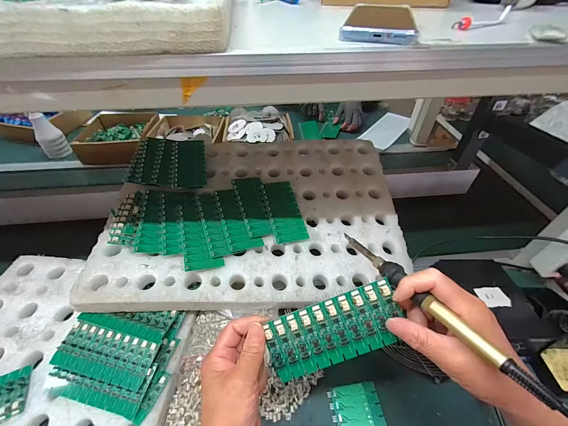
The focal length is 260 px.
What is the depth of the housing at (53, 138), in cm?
79.0
